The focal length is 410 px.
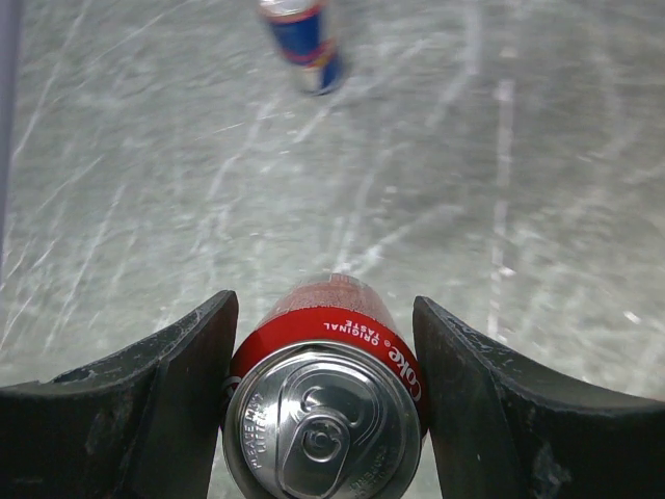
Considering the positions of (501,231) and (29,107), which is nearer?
(501,231)

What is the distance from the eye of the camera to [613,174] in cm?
35.6

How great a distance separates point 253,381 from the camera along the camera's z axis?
0.108 m

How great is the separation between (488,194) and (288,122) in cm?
20.0

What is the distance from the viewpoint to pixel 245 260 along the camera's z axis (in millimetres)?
396

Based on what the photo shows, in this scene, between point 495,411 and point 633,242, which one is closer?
point 495,411

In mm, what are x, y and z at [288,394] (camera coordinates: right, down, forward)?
(-11, 38, 108)

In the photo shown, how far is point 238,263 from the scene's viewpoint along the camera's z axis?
397 millimetres

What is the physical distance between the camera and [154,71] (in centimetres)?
41.2

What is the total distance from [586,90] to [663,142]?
0.259ft

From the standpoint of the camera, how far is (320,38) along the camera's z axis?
0.293 metres

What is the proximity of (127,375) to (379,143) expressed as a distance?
34.1 centimetres

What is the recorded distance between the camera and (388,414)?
0.353 ft

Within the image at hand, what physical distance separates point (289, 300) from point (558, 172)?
1.069 feet

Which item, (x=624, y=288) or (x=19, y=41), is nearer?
(x=624, y=288)

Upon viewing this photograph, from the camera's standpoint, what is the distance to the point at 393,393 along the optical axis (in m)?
0.108

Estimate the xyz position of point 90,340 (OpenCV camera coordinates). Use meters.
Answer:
(-0.248, 0.091, 0.416)

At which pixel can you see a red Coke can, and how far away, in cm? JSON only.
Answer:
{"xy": [333, 417], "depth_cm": 10.5}

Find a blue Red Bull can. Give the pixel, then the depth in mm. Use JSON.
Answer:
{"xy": [307, 42], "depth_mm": 289}
